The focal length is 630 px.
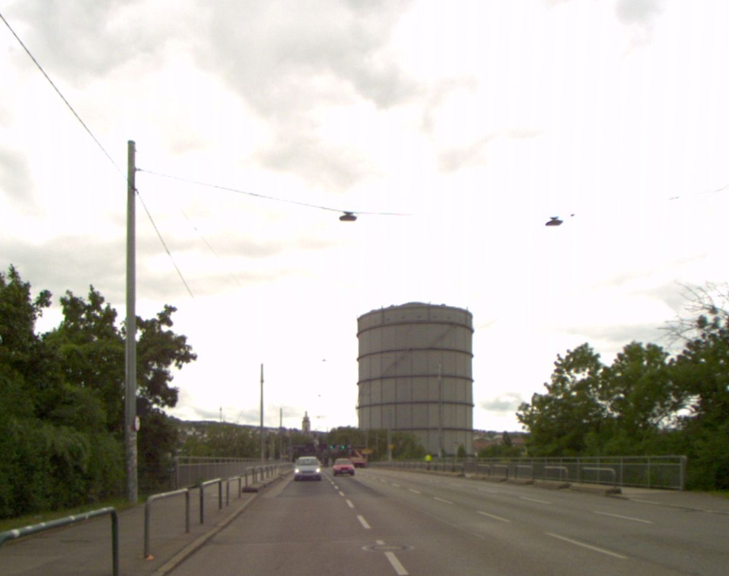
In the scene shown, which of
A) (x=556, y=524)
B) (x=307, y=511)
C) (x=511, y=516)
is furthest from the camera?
(x=307, y=511)

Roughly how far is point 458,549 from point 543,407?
30.3 m

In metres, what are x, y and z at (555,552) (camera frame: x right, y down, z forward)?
(3.17, 4.31, 10.00)

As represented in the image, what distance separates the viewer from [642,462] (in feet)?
91.3

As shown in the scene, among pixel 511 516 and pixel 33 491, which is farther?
pixel 511 516

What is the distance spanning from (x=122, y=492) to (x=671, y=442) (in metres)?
24.0

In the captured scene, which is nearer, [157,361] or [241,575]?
[241,575]

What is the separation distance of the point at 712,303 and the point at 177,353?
24.0 meters

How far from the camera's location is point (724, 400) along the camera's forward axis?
29.7 m

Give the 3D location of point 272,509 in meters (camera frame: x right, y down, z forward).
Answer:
(-2.75, 6.52, 17.77)

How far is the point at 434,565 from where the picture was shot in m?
8.93

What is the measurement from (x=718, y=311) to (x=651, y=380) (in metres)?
5.11

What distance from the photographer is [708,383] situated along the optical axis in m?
28.1

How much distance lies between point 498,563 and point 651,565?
2.24 meters

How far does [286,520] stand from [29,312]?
311 inches

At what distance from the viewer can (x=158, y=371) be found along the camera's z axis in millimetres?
24159

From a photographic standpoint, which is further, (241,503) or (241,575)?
(241,503)

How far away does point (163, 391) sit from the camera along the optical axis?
22.9 meters

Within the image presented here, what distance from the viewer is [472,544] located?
11009mm

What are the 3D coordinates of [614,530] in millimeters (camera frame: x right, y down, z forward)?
(5395, 5191, 13280)

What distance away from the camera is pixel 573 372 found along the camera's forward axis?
41453mm

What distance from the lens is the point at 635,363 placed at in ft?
124

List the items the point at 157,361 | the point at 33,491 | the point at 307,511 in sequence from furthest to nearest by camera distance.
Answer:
the point at 157,361 → the point at 307,511 → the point at 33,491
